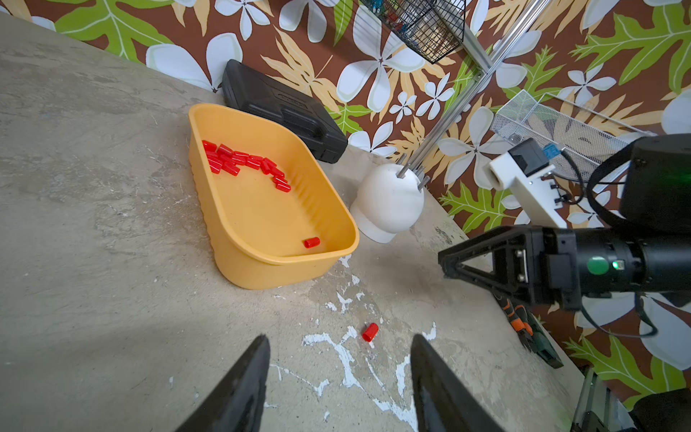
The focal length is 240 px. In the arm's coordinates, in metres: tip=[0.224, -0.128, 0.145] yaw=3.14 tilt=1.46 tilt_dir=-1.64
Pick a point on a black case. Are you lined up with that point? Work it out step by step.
Black case: at (253, 93)
Spot straight below the gripper: below the image
Gap right in the image ~ -0.141 m
Gap up in the image ~ 0.403 m
Image right, in the arm's axes = (cos(yaw), sin(yaw)) = (cos(3.14), sin(3.14)) = (-1.000, 0.002)
Image up, in the arm's axes = (-sin(yaw), cos(yaw)) = (-0.002, -1.000)
Move = gap right * image right + gap up * image up = -0.141 * (-1.000, 0.002) + 0.403 * (-0.002, -1.000) = (0.140, -0.403) m
Target = tip + move = (0.224, -0.128) + (0.140, -0.403) = (0.364, -0.531) m
Distance to move = sqrt(0.140**2 + (-0.403)**2) = 0.427 m
Lined up (within 0.02 m)? 0.427 >= 0.02, so no
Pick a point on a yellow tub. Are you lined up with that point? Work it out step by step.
Yellow tub: at (260, 221)
Spot straight below the gripper: below the image
Gap right in the image ~ -0.043 m
Gap up in the image ~ 0.200 m
Image right, in the arm's axes = (cos(yaw), sin(yaw)) = (cos(3.14), sin(3.14)) = (-1.000, 0.002)
Image up, in the arm's axes = (-sin(yaw), cos(yaw)) = (-0.002, -1.000)
Move = gap right * image right + gap up * image up = -0.043 * (-1.000, 0.002) + 0.200 * (-0.002, -1.000) = (0.043, -0.200) m
Target = tip + move = (0.224, -0.128) + (0.043, -0.200) = (0.267, -0.328) m
Distance to move = sqrt(0.043**2 + (-0.200)**2) = 0.205 m
Lined up (within 0.02 m)? 0.205 >= 0.02, so no
